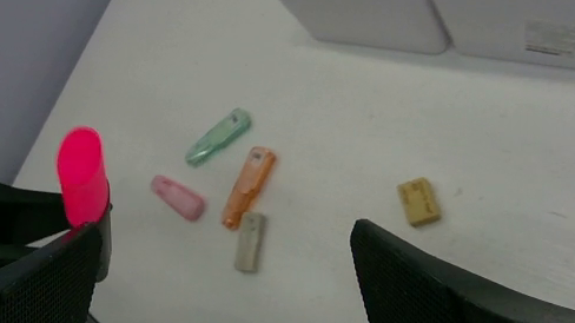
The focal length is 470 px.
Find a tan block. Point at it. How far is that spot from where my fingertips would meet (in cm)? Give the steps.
Where the fingertips would meet: pixel (226, 218), depth ~ 14.9 cm
Tan block: pixel (420, 203), depth ~ 34.6 cm
Forward = object depth - fingertip depth = 34.6 - 14.9 = 19.7 cm
Right of the fingertips ~ 14.3 cm
Down from the fingertips ~ 1.2 cm
Distance = sqrt(forward**2 + right**2 + down**2) = sqrt(19.7**2 + 14.3**2 + 1.2**2) = 24.4 cm
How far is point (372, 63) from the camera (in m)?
0.429
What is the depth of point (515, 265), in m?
0.305
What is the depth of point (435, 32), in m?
0.365
